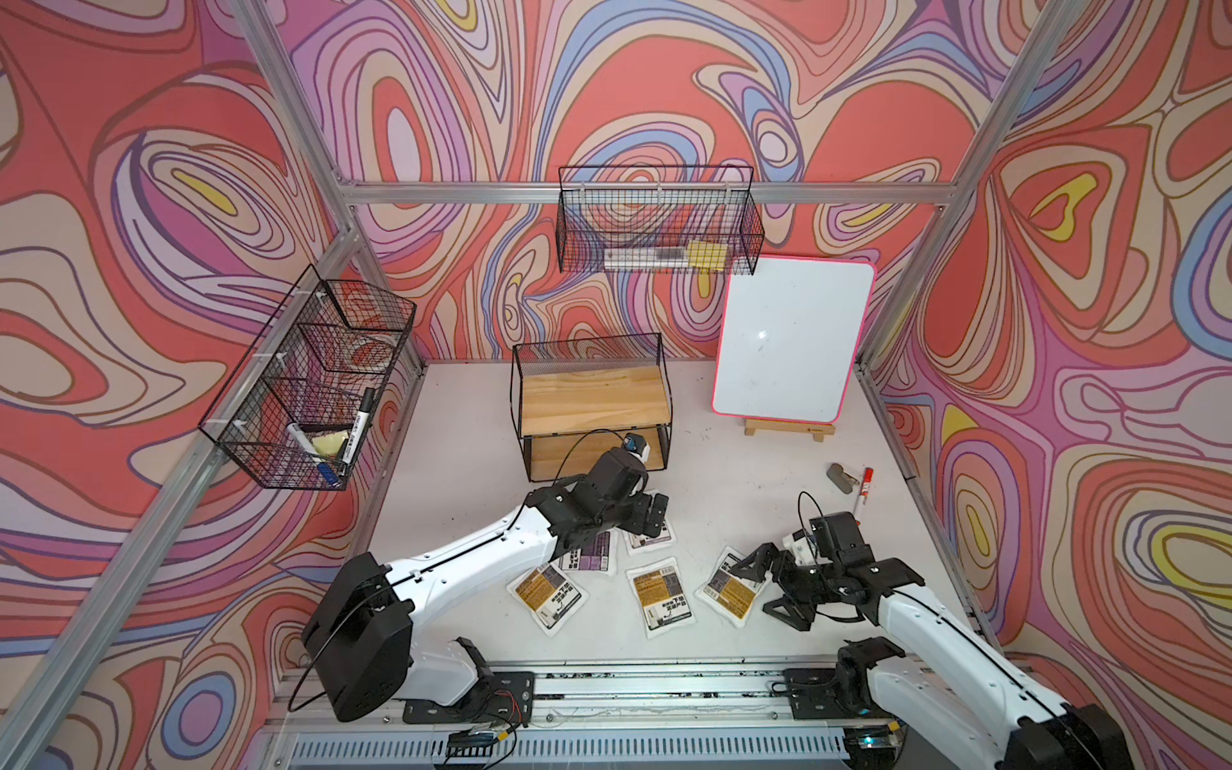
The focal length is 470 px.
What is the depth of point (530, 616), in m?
0.82
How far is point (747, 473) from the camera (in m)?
1.01
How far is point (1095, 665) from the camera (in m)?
0.67
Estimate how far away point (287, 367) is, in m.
0.73
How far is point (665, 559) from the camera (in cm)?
89.1
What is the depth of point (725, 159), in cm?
89.5
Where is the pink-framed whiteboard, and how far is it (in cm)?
(792, 330), 95.8 cm
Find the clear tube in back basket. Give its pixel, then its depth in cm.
(624, 257), 83.1 cm
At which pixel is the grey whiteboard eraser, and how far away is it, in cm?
(835, 471), 100.1 cm
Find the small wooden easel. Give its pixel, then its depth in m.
(817, 430), 1.030 m
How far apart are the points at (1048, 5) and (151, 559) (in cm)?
142.1
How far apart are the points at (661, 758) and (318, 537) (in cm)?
70.4
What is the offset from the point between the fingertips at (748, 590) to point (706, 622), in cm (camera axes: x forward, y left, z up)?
0.8, 7.2, -5.9
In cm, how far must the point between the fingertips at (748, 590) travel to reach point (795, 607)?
9.9
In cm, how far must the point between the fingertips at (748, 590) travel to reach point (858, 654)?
19.4
